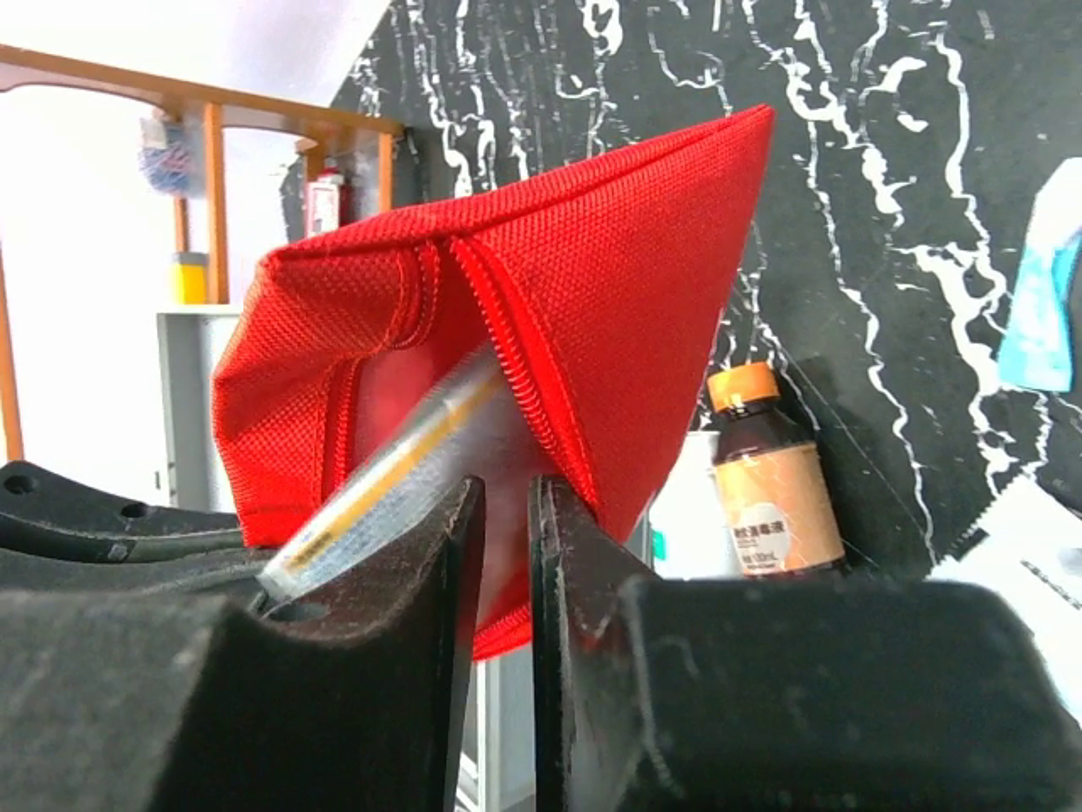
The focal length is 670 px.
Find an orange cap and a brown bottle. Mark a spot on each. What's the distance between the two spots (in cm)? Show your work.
Orange cap: pixel (749, 381), depth ≈ 28.6 cm
Brown bottle: pixel (768, 472), depth ≈ 27.2 cm
Offset in the image plane ≈ 3.8 cm
Depth offset = 28.6 − 27.2 = 1.4 cm
Total distance = √(offset in the image plane² + depth offset²) = √(3.8² + 1.4²) = 4.0 cm
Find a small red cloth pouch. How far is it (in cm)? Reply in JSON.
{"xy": [592, 266], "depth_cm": 12.5}
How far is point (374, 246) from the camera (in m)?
0.108
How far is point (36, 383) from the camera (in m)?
0.683
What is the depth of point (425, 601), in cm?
7.8
